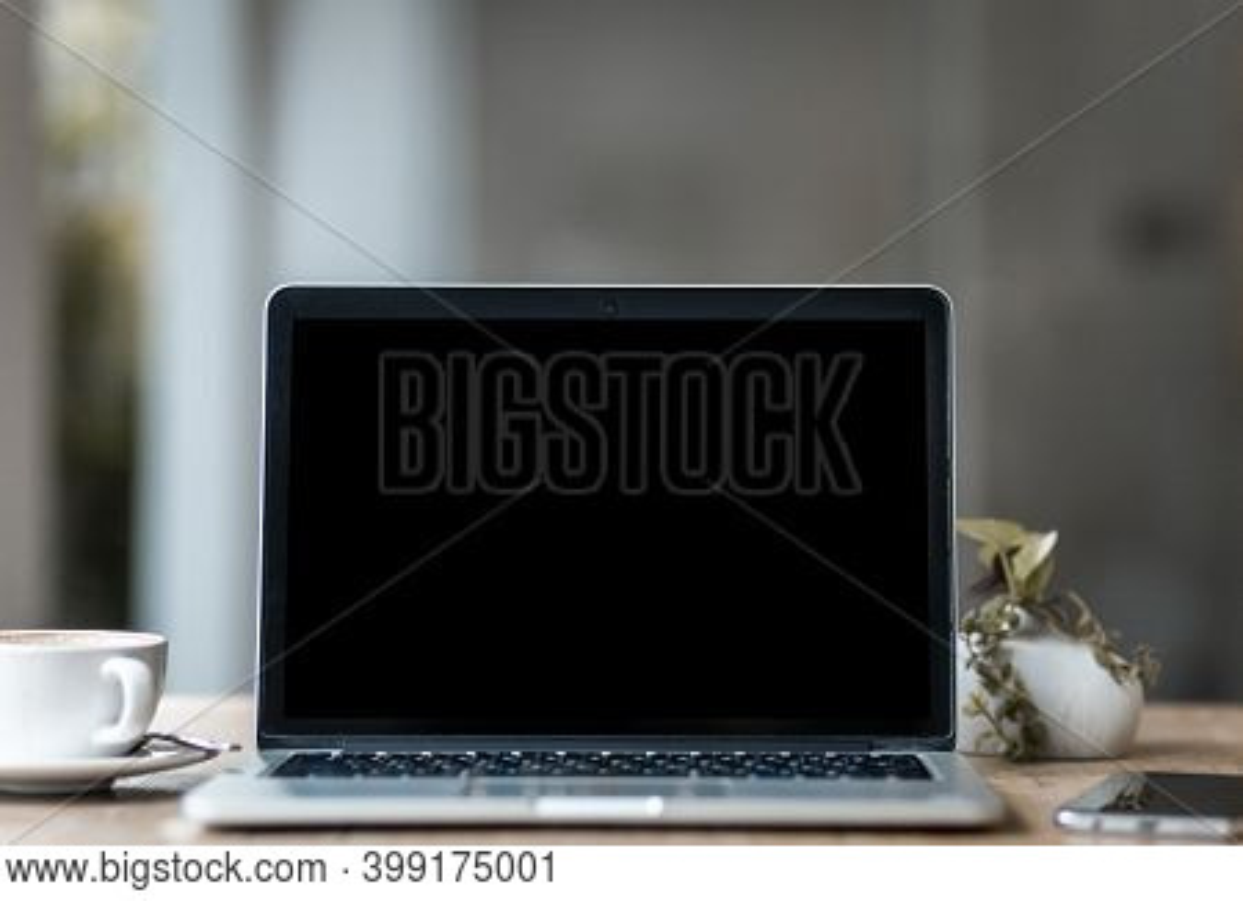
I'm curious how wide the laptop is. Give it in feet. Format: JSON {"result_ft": 1}
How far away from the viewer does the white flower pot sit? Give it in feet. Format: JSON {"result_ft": 5}
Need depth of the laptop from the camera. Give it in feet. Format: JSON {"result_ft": 5}
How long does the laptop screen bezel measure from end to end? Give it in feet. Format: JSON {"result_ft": 1}
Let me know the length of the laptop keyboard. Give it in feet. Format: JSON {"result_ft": 1}
